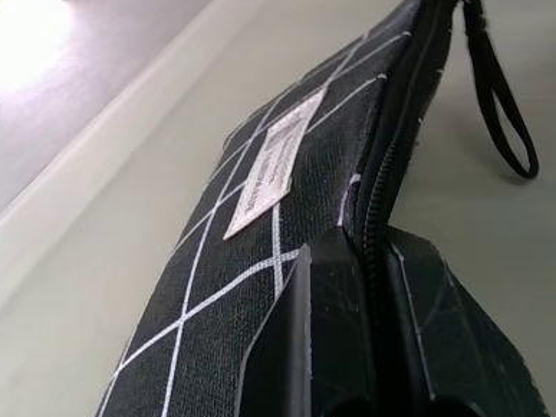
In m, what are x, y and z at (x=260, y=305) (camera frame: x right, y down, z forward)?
(-0.003, 0.020, 0.113)

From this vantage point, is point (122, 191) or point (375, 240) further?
point (122, 191)

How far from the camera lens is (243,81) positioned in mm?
334

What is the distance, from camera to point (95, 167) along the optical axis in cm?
30.0

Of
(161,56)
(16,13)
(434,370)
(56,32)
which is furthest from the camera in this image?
(16,13)

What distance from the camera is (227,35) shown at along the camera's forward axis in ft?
1.326

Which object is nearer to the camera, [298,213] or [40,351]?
[298,213]

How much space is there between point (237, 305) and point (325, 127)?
0.047 metres

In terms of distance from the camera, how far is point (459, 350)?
2.47 inches

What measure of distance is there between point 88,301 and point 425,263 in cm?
16.8

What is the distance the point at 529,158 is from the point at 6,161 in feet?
0.939

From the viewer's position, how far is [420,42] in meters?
0.133

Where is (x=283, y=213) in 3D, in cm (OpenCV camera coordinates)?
(0.1, 0.1, 12.8)

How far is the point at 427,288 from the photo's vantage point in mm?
71

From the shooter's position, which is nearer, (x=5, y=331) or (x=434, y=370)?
(x=434, y=370)

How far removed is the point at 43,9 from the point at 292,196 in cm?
63.8

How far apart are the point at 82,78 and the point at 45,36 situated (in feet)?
0.561

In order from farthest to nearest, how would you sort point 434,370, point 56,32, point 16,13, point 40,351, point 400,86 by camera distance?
point 16,13 → point 56,32 → point 40,351 → point 400,86 → point 434,370

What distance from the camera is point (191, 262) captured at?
15.6 centimetres

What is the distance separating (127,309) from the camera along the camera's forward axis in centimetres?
20.4

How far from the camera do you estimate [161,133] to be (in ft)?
1.012

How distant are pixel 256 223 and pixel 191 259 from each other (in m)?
0.029

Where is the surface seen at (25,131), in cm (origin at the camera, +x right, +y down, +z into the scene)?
(-16.1, -4.9, 36.9)
